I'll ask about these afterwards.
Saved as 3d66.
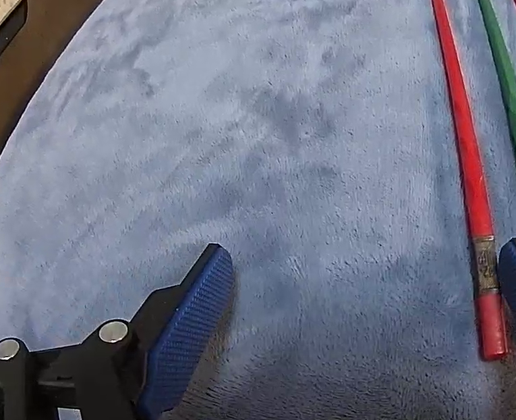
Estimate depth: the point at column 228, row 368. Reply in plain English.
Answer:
The distance between the lens and the point at column 228, row 368 is 4.9 in.
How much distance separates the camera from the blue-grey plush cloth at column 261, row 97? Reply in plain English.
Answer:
Seen from the camera, the blue-grey plush cloth at column 261, row 97 lies at a depth of 6.9 in.
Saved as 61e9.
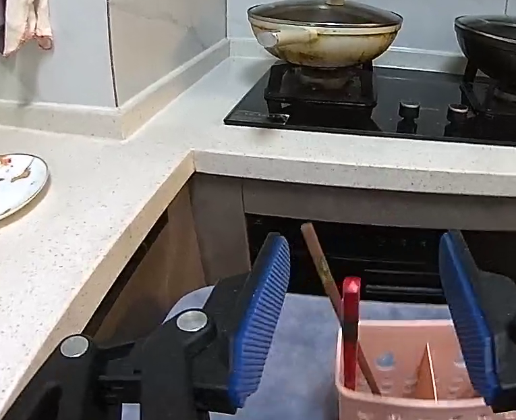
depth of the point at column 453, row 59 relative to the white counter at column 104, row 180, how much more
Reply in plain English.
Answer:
From the viewpoint, the point at column 453, row 59 is farther than the white counter at column 104, row 180 by approximately 15.1 in.
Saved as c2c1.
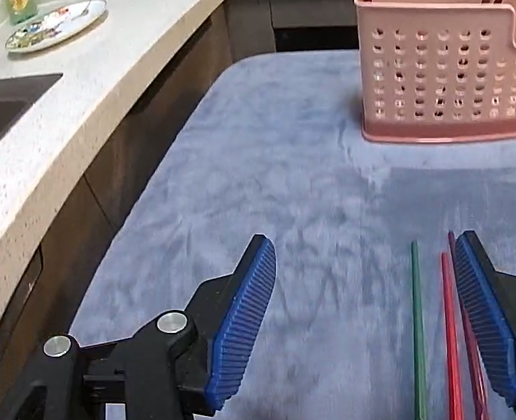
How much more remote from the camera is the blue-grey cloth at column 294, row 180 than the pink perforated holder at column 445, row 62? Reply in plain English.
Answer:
The extra depth of the blue-grey cloth at column 294, row 180 over the pink perforated holder at column 445, row 62 is 2.6 in.
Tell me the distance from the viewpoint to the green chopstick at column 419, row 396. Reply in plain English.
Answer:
Judging by eye, the green chopstick at column 419, row 396 is 8.8 in from the camera.
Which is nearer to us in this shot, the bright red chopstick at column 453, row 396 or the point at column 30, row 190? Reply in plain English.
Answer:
Out of the bright red chopstick at column 453, row 396 and the point at column 30, row 190, closest to the camera is the bright red chopstick at column 453, row 396.
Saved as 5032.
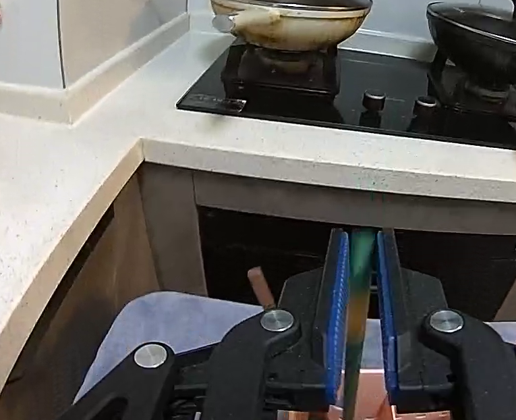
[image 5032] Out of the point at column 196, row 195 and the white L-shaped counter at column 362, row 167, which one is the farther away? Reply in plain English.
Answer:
Of the point at column 196, row 195 and the white L-shaped counter at column 362, row 167, the one sitting further away is the point at column 196, row 195.
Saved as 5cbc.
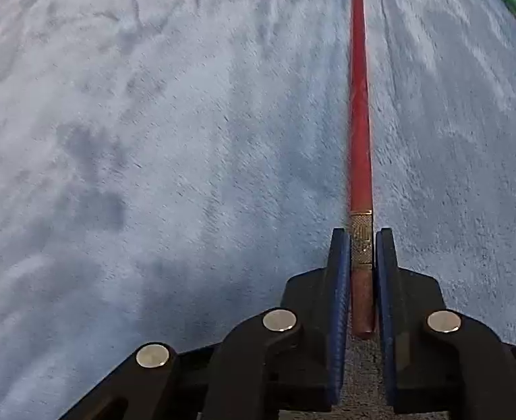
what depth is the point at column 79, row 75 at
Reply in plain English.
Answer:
The z-distance from the camera to the point at column 79, row 75 is 7.9 in.
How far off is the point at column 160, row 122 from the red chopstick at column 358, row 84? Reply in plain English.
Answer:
The actual distance between the red chopstick at column 358, row 84 and the point at column 160, row 122 is close to 3.5 in.
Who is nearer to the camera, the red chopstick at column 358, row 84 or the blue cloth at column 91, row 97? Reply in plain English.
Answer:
Out of the red chopstick at column 358, row 84 and the blue cloth at column 91, row 97, closest to the camera is the red chopstick.
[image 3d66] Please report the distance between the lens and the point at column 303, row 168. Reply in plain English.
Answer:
In camera coordinates, the point at column 303, row 168 has a depth of 6.0 in.
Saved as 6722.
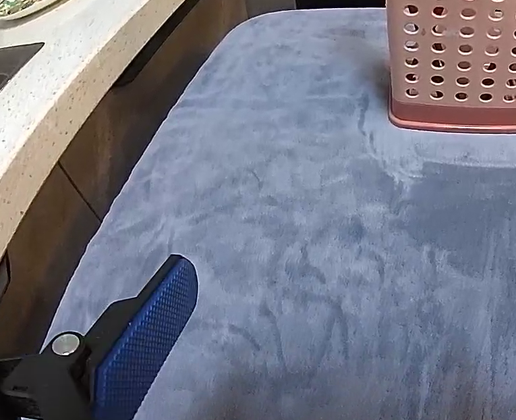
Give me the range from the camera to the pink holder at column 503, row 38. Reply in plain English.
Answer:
The depth of the pink holder at column 503, row 38 is 8.6 in.
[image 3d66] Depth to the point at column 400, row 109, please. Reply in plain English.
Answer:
The camera is separated from the point at column 400, row 109 by 6.1 in.
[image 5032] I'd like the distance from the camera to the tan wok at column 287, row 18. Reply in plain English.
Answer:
The tan wok at column 287, row 18 appears at a camera distance of 24.2 in.
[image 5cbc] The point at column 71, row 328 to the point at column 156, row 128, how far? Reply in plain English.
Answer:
A straight line from the point at column 71, row 328 to the point at column 156, row 128 would be 3.6 in long.
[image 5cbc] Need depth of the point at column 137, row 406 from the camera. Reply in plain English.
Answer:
The point at column 137, row 406 sits 2.6 in from the camera.
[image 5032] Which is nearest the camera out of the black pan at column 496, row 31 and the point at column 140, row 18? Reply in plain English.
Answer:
Of the black pan at column 496, row 31 and the point at column 140, row 18, the lower depth value goes to the black pan at column 496, row 31.
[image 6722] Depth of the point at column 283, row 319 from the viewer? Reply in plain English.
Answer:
Judging by eye, the point at column 283, row 319 is 9.5 in from the camera.
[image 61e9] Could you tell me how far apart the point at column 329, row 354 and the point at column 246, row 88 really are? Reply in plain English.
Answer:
The 3D distance between the point at column 329, row 354 and the point at column 246, row 88 comes to 25.9 in.
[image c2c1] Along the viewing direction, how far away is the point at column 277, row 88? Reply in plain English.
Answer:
From where the picture was taken, the point at column 277, row 88 is about 19.9 in away.
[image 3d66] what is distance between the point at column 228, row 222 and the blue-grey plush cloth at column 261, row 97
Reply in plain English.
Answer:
A straight line from the point at column 228, row 222 to the blue-grey plush cloth at column 261, row 97 would be 2.4 in long.
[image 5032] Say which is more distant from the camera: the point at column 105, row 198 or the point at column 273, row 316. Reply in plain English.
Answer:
As for the point at column 105, row 198 and the point at column 273, row 316, the farther away is the point at column 105, row 198.
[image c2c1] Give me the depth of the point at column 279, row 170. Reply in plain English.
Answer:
The distance from the camera to the point at column 279, row 170 is 15.6 in.
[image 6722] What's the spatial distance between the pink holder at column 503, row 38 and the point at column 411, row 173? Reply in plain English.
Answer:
The distance from the pink holder at column 503, row 38 to the point at column 411, row 173 is 4.5 in.
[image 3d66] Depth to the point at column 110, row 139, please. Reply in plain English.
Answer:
Measured from the camera, the point at column 110, row 139 is 7.3 in away.
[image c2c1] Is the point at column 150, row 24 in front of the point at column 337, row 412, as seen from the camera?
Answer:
no
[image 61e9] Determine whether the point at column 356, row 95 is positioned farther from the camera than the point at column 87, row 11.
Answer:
yes
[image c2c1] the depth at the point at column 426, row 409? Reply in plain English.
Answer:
The depth at the point at column 426, row 409 is 8.6 in.
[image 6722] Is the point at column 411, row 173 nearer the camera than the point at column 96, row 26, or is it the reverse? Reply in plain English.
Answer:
From the camera's viewpoint, the closer of the point at column 411, row 173 and the point at column 96, row 26 is the point at column 411, row 173.
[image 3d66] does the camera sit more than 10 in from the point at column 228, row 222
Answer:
no
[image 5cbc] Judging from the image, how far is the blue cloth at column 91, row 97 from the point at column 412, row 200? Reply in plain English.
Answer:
From the blue cloth at column 91, row 97 to the point at column 412, row 200 it is 6.2 in.
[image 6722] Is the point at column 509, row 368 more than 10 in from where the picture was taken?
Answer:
no
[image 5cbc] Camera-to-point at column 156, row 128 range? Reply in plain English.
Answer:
The image puts the point at column 156, row 128 at a depth of 7.0 in.
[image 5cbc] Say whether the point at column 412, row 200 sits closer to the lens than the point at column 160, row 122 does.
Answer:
yes
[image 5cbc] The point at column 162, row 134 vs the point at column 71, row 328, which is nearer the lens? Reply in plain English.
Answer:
Between the point at column 162, row 134 and the point at column 71, row 328, the one more in the foreground is the point at column 71, row 328.
